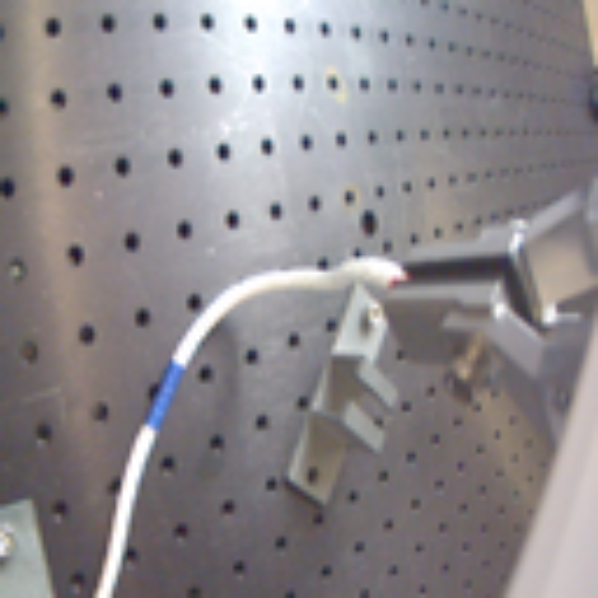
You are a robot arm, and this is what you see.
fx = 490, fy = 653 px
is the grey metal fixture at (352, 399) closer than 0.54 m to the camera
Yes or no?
yes

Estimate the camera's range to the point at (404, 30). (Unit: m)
about 0.302 m

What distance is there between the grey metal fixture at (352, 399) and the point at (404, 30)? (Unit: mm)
about 185 mm

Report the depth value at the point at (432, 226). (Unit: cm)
about 31.2 cm

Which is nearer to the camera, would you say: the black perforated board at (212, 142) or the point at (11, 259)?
the point at (11, 259)

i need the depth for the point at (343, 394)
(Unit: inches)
about 10.0 in

